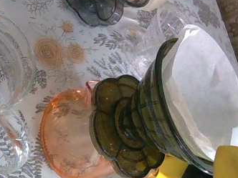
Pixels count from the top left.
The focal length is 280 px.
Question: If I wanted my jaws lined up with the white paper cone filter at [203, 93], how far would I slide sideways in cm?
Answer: right by 7.9 cm

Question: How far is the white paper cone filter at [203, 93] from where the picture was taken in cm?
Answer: approx. 21.4 cm

